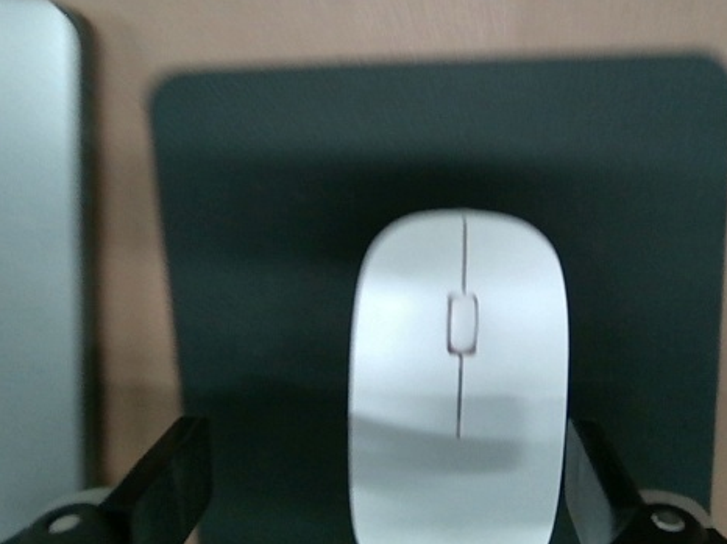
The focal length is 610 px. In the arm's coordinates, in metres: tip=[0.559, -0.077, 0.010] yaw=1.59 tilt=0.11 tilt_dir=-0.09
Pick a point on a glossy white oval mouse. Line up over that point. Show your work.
Glossy white oval mouse: pixel (459, 385)
Where the gripper would land: (391, 420)
Error right in the image ≈ 0.019 m
Error up in the image ≈ 0.010 m
Image right, in the arm's axes = (cos(yaw), sin(yaw)) = (cos(1.59), sin(1.59)) = (-0.019, 1.000)
Image up, in the arm's axes = (-sin(yaw), cos(yaw)) = (-1.000, -0.019)
Move = error right × image right + error up × image up = 0.019 × (-0.019, 1.000) + 0.010 × (-1.000, -0.019) = (-0.010, 0.019) m
Goal = tip + move = (0.559, -0.077) + (-0.010, 0.019) = (0.549, -0.058) m
Distance to move = √((-0.010)² + 0.019²) = 0.021 m
Already lined up (within 0.02 m)? 0.021 ≥ 0.02, so no
